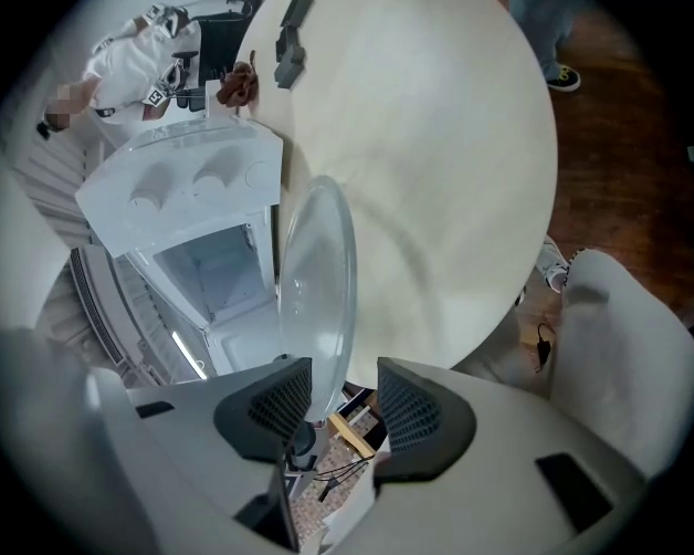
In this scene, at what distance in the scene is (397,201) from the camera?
115 mm

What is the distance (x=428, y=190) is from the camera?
9.5 centimetres

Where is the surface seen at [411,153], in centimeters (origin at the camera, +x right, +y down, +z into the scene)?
(4.3, -8.2, 9.1)

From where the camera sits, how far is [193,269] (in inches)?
16.60

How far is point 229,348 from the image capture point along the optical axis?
1.205 feet

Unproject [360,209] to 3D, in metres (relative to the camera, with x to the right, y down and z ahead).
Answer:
(0.013, -0.062, 0.144)

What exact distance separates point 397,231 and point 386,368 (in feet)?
0.325

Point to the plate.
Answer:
[316, 296]

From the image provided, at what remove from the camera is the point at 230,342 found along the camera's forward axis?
0.377m

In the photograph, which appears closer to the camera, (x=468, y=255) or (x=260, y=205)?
(x=468, y=255)

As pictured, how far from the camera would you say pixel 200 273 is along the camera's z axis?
446 millimetres

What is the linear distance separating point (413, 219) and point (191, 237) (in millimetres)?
302

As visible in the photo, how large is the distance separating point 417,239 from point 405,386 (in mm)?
96

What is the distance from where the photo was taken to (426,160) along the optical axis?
87 mm

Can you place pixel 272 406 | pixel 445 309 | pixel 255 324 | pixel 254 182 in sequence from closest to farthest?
pixel 272 406, pixel 445 309, pixel 254 182, pixel 255 324

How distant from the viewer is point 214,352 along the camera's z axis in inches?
13.72

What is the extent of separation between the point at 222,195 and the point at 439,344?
0.283 m

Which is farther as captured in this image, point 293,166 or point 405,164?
point 293,166
